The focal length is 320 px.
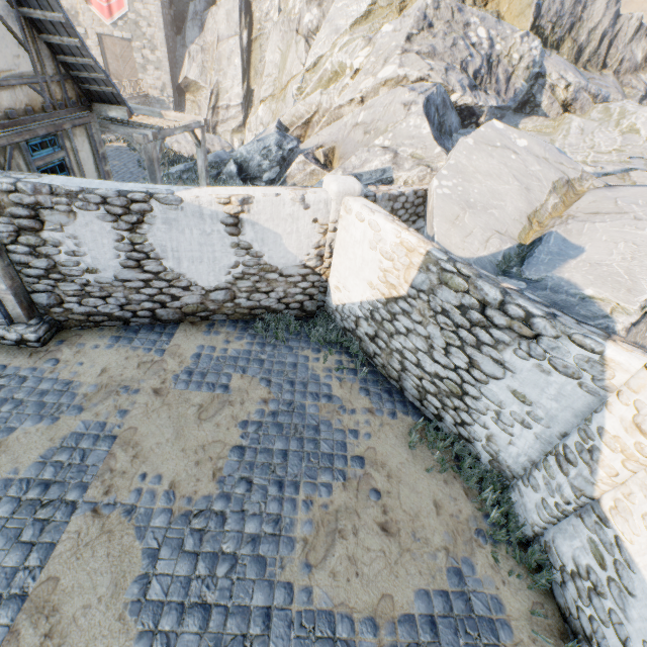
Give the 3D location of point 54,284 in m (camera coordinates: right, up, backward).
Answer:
(-5.11, 0.74, -6.14)

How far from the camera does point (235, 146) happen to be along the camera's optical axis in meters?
30.2

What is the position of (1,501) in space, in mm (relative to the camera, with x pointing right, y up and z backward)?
(-4296, -2381, -4316)

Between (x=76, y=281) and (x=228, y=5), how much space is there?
1349 inches

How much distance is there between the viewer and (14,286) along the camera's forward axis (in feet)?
19.4

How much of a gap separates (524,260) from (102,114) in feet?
32.3

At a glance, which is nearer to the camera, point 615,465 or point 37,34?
point 615,465

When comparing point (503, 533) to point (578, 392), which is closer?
point (578, 392)

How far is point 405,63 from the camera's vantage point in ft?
40.0

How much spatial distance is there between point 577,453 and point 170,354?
22.7 feet

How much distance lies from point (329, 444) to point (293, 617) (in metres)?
2.28

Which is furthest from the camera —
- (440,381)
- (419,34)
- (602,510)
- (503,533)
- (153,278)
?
(419,34)

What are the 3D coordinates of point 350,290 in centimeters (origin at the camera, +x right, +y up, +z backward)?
(59, 72, -707)

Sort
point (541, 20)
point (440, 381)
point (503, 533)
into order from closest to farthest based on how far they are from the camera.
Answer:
point (503, 533), point (440, 381), point (541, 20)

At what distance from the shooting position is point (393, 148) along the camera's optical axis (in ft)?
32.5

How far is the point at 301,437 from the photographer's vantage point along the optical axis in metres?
5.61

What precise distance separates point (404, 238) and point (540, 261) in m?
2.32

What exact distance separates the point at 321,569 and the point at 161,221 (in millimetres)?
6103

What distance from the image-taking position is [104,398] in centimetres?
569

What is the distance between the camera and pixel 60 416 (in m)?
5.34

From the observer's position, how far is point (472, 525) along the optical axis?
4.86 m

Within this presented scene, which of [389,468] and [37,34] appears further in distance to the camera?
[37,34]

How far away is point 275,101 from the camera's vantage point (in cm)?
2445
